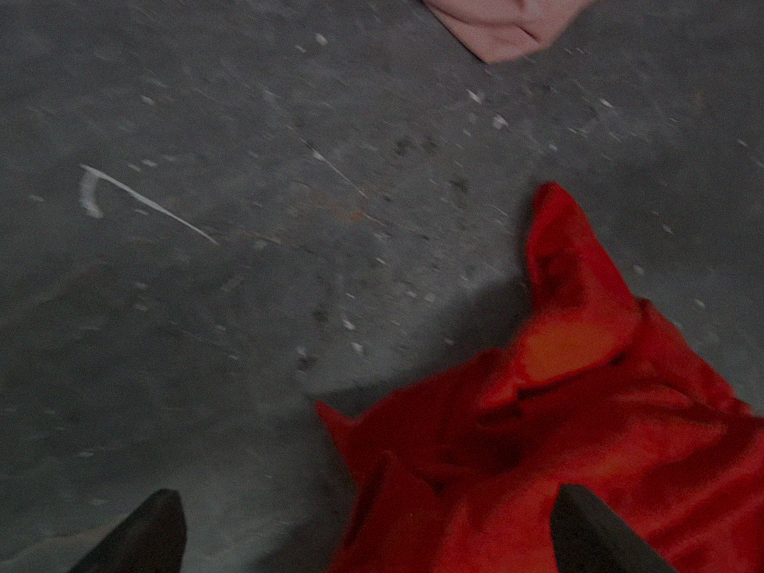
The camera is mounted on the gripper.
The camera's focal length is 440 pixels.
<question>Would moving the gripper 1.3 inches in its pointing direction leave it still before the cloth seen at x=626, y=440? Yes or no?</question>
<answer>yes</answer>
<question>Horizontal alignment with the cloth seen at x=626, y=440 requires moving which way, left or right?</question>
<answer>Right, judging by the image.</answer>
